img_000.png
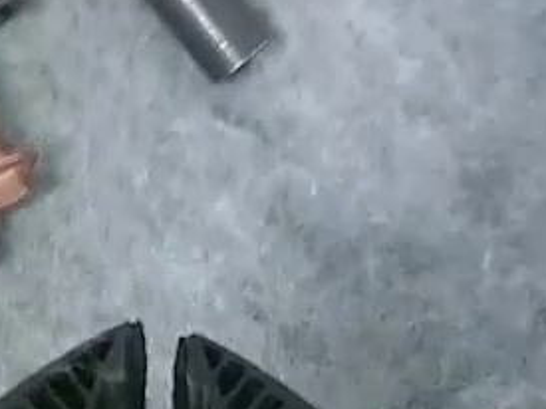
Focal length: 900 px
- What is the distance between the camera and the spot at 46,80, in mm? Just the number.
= 206
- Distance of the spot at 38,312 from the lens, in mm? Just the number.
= 201
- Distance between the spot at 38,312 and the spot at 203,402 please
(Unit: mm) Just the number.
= 97
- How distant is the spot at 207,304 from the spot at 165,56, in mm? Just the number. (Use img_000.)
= 60
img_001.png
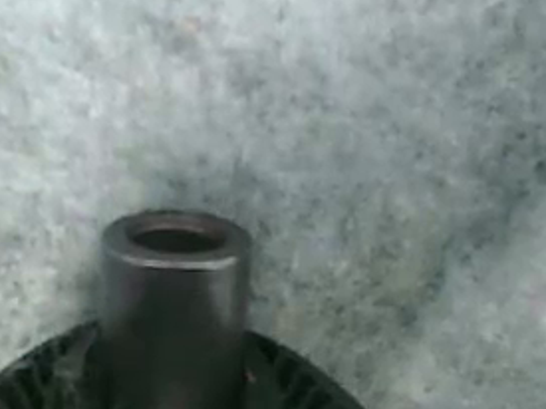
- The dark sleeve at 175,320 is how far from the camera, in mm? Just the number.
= 102
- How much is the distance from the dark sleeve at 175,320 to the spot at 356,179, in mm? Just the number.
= 30
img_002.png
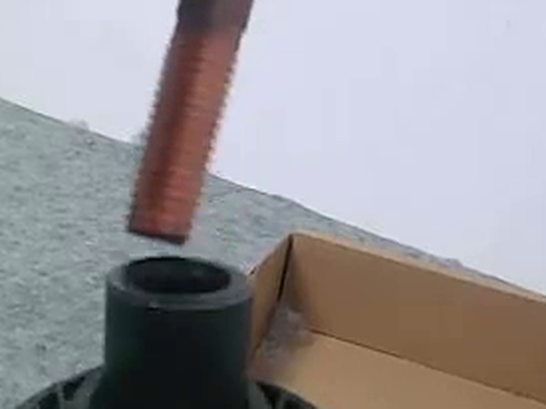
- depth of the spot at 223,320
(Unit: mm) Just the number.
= 105
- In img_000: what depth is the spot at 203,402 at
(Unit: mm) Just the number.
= 114
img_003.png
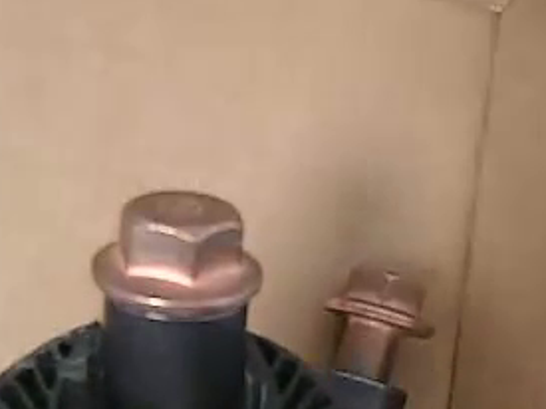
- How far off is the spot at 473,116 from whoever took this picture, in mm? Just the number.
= 236
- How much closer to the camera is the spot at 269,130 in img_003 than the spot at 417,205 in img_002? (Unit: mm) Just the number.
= 289
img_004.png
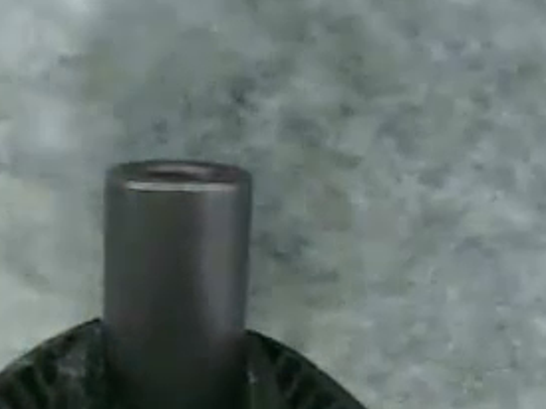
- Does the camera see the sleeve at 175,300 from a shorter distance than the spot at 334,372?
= yes
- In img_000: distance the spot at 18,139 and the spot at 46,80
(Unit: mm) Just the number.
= 16
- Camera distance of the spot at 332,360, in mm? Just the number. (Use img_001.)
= 123
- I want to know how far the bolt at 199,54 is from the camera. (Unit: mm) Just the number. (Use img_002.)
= 109
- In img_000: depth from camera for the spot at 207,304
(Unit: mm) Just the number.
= 210
